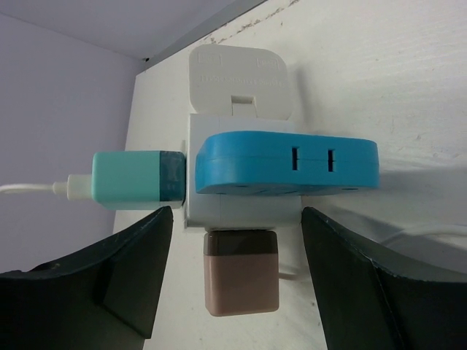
In the photo, does the pink-brown plug at <242, 283> lie right or left of the teal plug at <131, 179>?
right
Which object is farther from the gripper's fingertips in 3D space, the white plug at <237, 80> or the white socket block at <241, 208>?
white plug
To get the pink-brown plug at <242, 283> to the white socket block at <241, 208>, which way does it have to go in the frame: down or up?
up
vertically in the picture, does the pink-brown plug at <242, 283> go down or up to reach the teal plug at <131, 179>?
up
